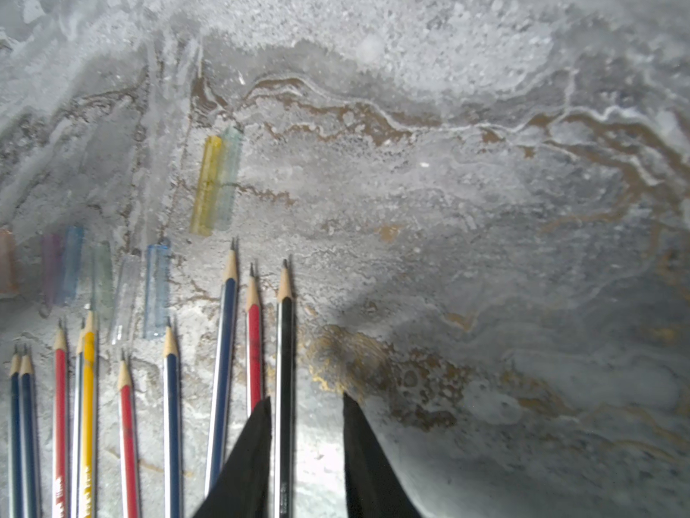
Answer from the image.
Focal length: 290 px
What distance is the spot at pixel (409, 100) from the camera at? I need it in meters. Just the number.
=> 0.120
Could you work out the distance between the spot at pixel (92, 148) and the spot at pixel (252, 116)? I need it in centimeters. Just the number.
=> 13.1
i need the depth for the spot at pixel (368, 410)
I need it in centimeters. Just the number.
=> 11.6
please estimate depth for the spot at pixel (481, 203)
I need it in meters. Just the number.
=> 0.110
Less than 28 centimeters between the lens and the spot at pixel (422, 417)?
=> Yes
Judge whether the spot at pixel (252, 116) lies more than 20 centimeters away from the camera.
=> No
